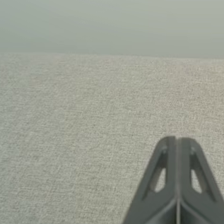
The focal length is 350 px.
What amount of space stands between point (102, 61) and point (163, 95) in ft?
0.43

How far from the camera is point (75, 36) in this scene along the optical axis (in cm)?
75.6

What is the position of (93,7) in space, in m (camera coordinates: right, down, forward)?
(-0.034, -0.206, 0.700)

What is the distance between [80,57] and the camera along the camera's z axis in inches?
20.02

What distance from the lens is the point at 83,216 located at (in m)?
0.27

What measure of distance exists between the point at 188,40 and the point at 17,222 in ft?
1.68

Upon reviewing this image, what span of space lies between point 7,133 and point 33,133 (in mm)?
25

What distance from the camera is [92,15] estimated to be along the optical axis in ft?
2.34

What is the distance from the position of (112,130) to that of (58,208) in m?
0.10

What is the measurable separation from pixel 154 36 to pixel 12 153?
0.45m

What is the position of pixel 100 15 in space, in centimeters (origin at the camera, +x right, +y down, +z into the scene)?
(-2.2, -19.2, 70.7)

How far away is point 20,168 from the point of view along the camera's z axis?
1.036 ft

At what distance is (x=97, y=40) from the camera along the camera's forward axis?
74.3cm

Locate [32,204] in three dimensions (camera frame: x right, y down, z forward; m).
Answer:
(-0.061, 0.072, 0.282)

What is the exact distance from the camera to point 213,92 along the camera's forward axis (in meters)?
0.38

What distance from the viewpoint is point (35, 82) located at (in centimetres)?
43.9

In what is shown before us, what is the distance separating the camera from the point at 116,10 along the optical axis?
689mm
